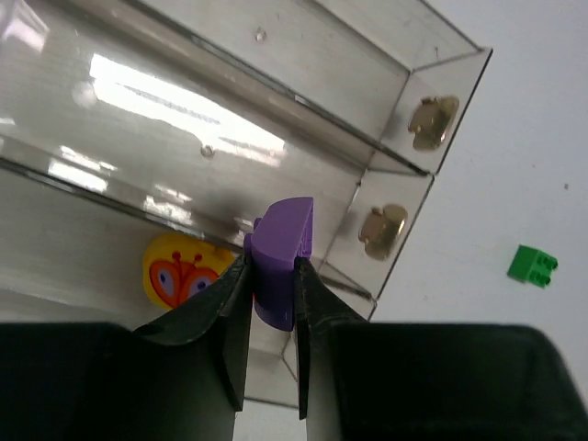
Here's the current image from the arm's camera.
If a photographer sorted just the purple lego at pixel x=280, y=238 and the green lego at pixel x=531, y=265 into near and far layers, would the purple lego at pixel x=280, y=238 go in the foreground or the background?
Answer:
The foreground
Which direction, right or left as seen in the image, should the purple lego at pixel x=280, y=238 be nudged to get it farther from the green lego at pixel x=531, y=265?
Answer:
Left
Suppose a leash fixed at the camera lets a toy go as far as the green lego at pixel x=531, y=265 at most. Could the toy get to the purple lego at pixel x=280, y=238?
Answer:
Yes
To shove the green lego at pixel x=531, y=265 toward the middle of the image, which side of it do you press on, left or right?
Answer:
Right
